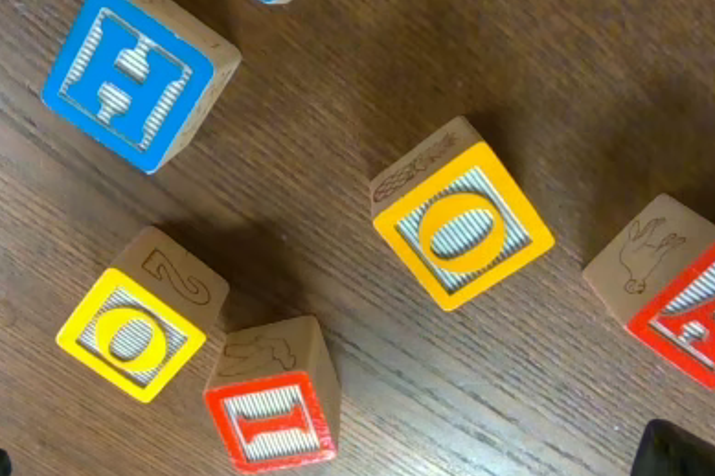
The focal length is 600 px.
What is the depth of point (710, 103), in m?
0.146
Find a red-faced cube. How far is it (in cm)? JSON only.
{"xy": [274, 392], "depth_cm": 15.6}
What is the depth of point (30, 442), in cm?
21.1
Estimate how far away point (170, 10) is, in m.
0.137
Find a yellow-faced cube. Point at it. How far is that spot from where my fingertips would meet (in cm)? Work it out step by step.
Where the fingertips would meet: at (297, 469), depth ≈ 9.5 cm
Yellow-faced cube: at (458, 223), depth ≈ 13.3 cm
Ahead = object depth - fingertip depth = 13.3 - 9.5 = 3.8 cm
Right of the fingertips ≈ 3.6 cm
Down from the fingertips ≈ -4.1 cm
Distance = sqrt(ahead^2 + right^2 + down^2) = sqrt(3.8^2 + 3.6^2 + (-4.1)^2) = 6.6 cm
